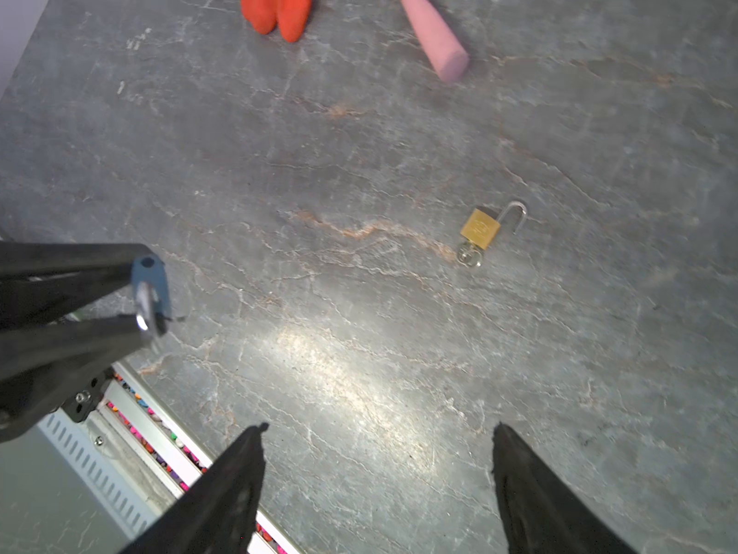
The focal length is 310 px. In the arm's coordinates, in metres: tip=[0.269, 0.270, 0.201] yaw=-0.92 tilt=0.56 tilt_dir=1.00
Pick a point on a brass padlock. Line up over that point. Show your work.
Brass padlock: at (481, 227)
Going straight down, the gripper lands at: (419, 338)
Gap right in the image ~ 0.054 m
Gap up in the image ~ 0.089 m
Image right, in the arm's axes = (cos(yaw), sin(yaw)) = (cos(-0.92), sin(-0.92)) = (0.606, -0.796)
Image up, in the arm's axes = (-sin(yaw), cos(yaw)) = (0.796, 0.606)
Move = gap right * image right + gap up * image up = 0.054 * (0.606, -0.796) + 0.089 * (0.796, 0.606) = (0.104, 0.011) m
New position = tip + move = (0.269, 0.270) + (0.104, 0.011) = (0.373, 0.281) m
Distance to move = sqrt(0.104**2 + 0.011**2) = 0.105 m
Lined up already (within 0.02 m)? 0.105 >= 0.02, so no
